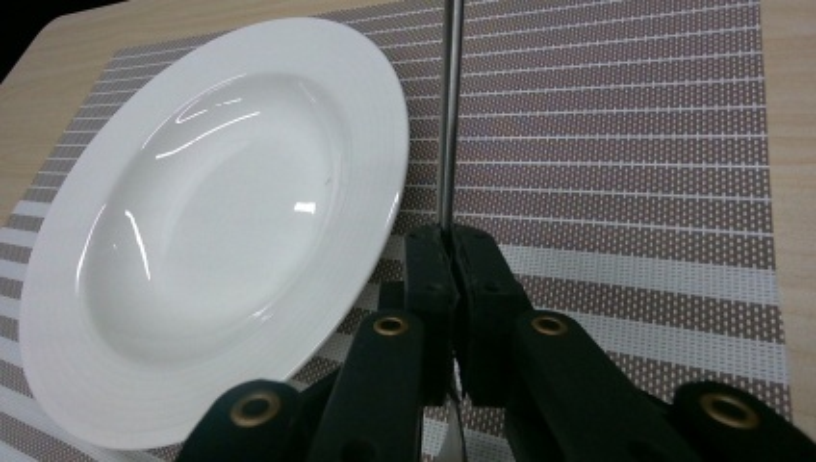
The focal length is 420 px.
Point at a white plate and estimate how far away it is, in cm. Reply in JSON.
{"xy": [220, 220], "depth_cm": 21.6}
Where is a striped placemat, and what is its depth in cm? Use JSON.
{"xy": [612, 187], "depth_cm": 15.8}
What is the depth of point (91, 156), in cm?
23.7
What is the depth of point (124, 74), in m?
0.343
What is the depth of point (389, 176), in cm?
15.3
